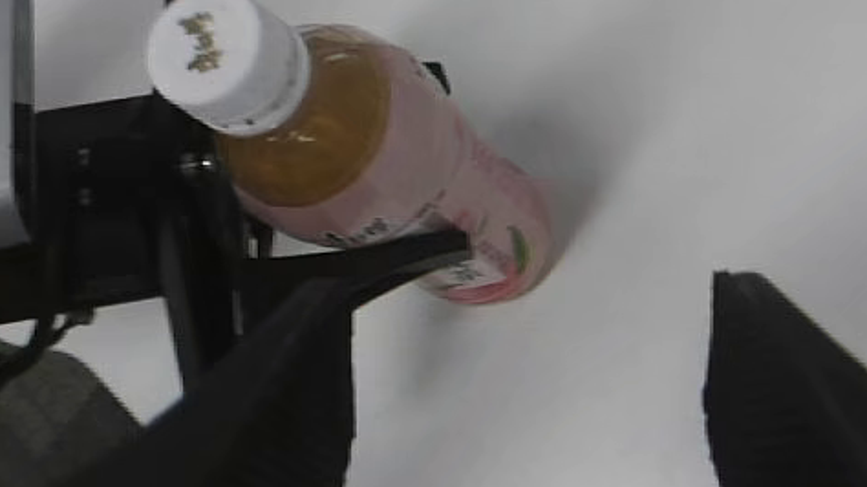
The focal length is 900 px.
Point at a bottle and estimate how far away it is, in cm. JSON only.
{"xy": [346, 149], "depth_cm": 22.5}
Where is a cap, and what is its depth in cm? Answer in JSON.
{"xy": [225, 59], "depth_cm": 19.6}
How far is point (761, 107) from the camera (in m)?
0.385
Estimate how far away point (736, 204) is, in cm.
37.3
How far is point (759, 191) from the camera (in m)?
0.373
